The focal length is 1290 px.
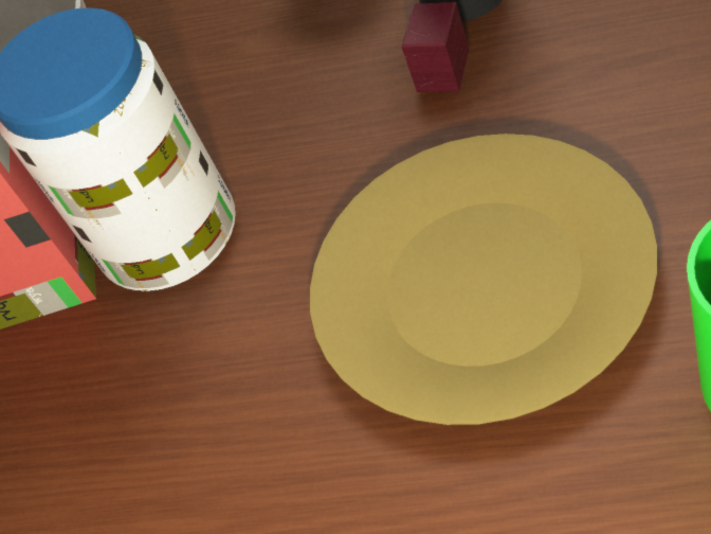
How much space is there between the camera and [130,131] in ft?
2.159

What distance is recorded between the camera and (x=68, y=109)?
0.638 metres

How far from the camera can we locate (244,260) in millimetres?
749

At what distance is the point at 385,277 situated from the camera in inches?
27.84

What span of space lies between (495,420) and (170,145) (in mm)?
225

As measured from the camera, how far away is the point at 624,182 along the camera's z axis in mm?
686

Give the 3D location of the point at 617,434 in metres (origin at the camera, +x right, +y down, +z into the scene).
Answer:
(0.127, 0.081, 0.619)

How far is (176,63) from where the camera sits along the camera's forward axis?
2.844 ft

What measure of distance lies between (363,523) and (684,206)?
0.241 m

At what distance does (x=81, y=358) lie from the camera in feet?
2.424

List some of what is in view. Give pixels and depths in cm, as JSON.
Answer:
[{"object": "plate", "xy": [484, 279], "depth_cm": 68.9}, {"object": "jar", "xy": [111, 147], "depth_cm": 65.6}, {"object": "block", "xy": [435, 47], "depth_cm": 75.2}]

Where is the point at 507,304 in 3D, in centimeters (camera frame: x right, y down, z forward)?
(8.0, 2.0, 67.5)

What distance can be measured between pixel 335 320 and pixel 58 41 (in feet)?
0.671

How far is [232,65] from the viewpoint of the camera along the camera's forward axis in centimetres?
85.1

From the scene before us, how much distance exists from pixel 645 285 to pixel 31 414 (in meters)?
0.345
